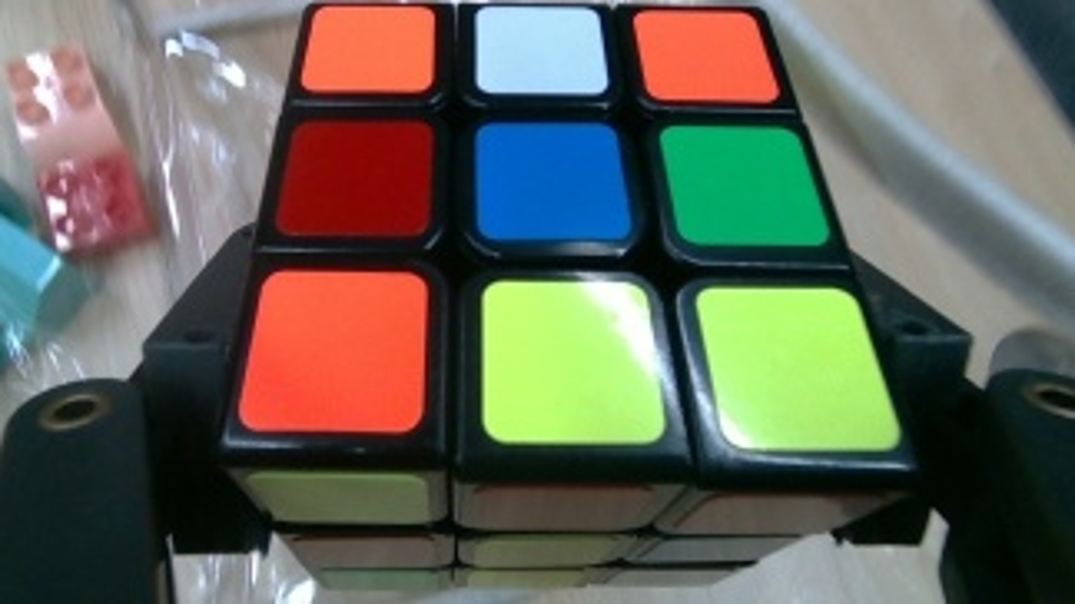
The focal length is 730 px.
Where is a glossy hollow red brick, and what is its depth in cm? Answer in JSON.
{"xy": [91, 194], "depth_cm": 25.7}
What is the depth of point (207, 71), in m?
0.298
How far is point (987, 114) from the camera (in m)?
0.338
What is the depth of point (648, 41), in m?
0.085
